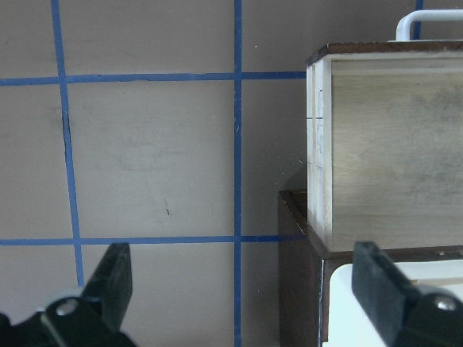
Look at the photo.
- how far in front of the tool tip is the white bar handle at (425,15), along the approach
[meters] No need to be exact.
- 0.23 meters.
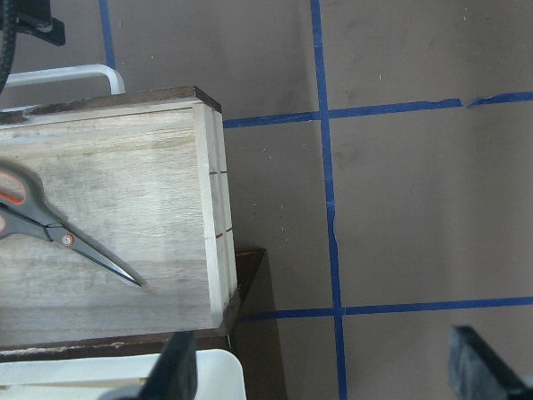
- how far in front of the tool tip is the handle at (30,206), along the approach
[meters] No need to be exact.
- 0.22 meters.
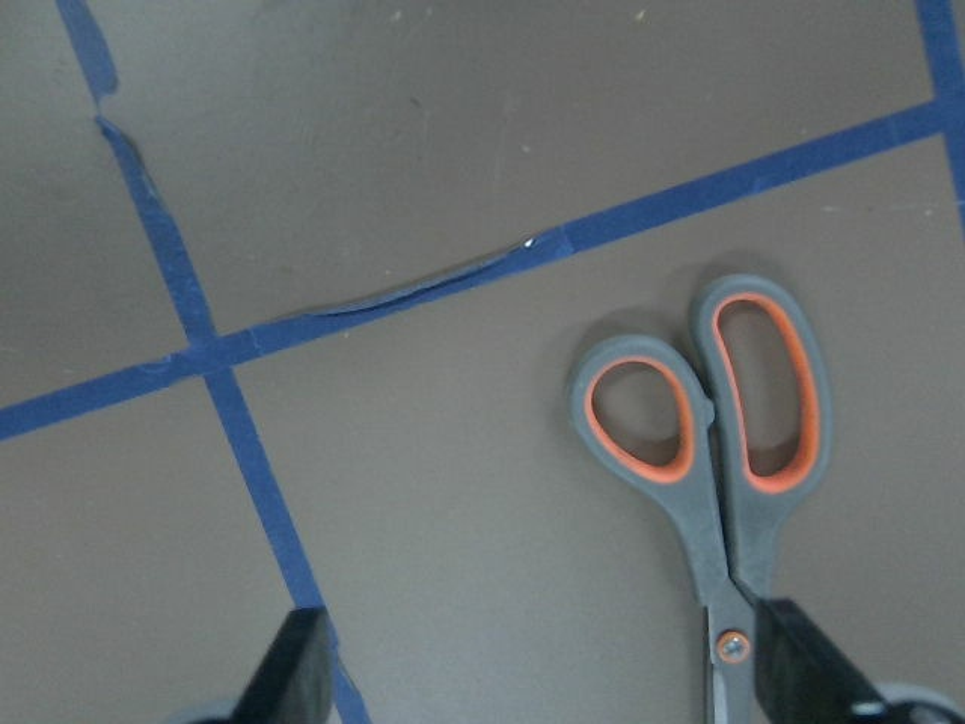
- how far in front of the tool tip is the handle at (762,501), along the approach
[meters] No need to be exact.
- 0.07 meters.
